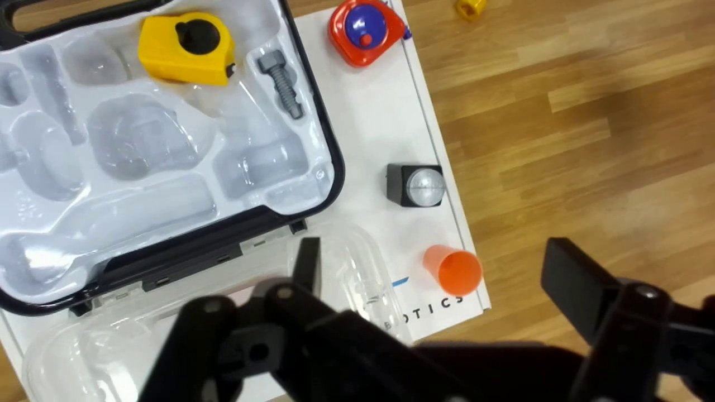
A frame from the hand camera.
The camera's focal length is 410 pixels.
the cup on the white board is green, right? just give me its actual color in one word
Orange
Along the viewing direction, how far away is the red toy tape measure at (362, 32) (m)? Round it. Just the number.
0.34
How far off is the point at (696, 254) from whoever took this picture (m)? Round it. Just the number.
0.60
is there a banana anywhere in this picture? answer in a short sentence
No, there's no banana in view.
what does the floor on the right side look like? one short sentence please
It's a light brown wooden floor made of planks.
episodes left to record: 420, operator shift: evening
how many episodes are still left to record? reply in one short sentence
There are 420 episodes left to record.
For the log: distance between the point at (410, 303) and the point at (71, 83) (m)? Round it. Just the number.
0.33
